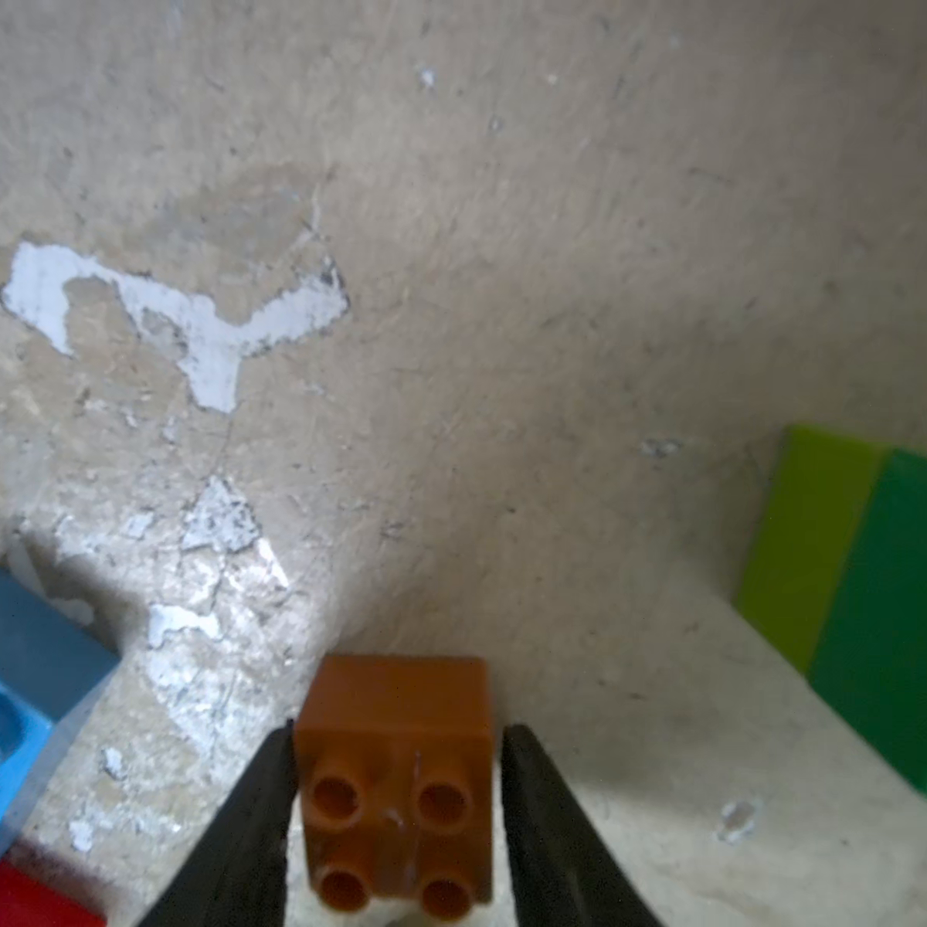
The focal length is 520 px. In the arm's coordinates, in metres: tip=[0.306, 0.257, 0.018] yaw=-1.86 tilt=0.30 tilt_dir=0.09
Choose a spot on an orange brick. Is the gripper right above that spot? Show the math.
Orange brick: at (395, 786)
Spot straight below the gripper: (398, 759)
Gap right in the picture ≈ 0.002 m
Gap up in the picture ≈ 0.005 m, ignoring height (the point only appears below the landing spot because of the viewpoint)
Picture right, in the arm's axes = (cos(yaw), sin(yaw)) = (cos(-1.86), sin(-1.86)) = (-0.285, -0.958)
Picture up, in the arm's axes = (-sin(yaw), cos(yaw)) = (0.958, -0.285)
Move = gap right × picture right + gap up × picture up = 0.002 × (-0.285, -0.958) + 0.005 × (0.958, -0.285) = (0.004, -0.003) m
New position = tip + move = (0.306, 0.257) + (0.004, -0.003) = (0.310, 0.254) m
Distance to move = √(0.004² + (-0.003)²) = 0.005 m
Lined up (within 0.02 m)? 0.005 < 0.02, so yes
